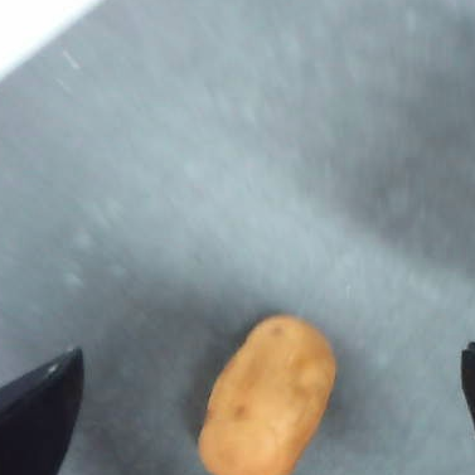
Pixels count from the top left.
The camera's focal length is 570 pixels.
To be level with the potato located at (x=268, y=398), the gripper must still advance 129 millimetres.
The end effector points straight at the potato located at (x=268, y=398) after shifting 3 millimetres to the left and 100 millimetres down.
